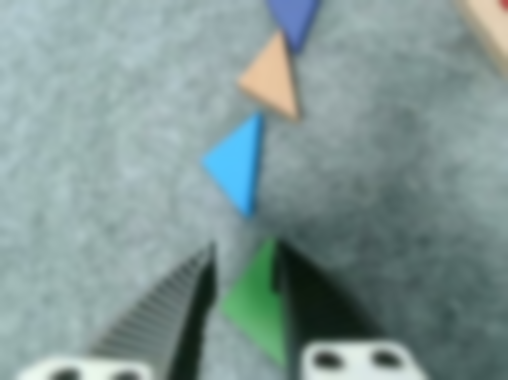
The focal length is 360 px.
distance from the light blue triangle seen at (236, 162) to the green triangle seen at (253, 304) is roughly six centimetres
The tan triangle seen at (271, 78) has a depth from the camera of sixteen centimetres.
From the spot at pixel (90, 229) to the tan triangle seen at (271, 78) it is twelve centimetres.
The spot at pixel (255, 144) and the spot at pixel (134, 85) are nine centimetres apart.
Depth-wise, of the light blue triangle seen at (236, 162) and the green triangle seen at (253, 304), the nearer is the green triangle.
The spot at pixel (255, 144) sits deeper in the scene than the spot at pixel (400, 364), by nine centimetres.
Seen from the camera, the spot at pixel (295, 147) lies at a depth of sixteen centimetres.
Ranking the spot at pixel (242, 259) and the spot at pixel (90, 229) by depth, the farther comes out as the spot at pixel (90, 229).
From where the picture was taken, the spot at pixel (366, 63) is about sixteen centimetres away.
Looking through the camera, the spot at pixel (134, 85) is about twenty centimetres away.
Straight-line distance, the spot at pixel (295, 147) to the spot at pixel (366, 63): five centimetres.
